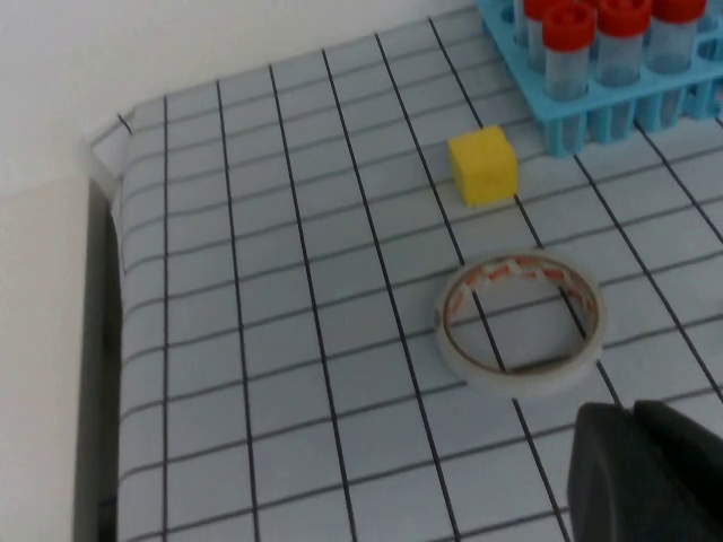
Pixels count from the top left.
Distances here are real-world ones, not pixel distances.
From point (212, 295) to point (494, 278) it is 19 cm.
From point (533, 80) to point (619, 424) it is 40 cm.
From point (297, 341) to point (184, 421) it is 8 cm.
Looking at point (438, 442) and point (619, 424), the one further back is point (438, 442).
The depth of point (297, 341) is 43 cm.
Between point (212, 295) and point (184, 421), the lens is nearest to point (184, 421).
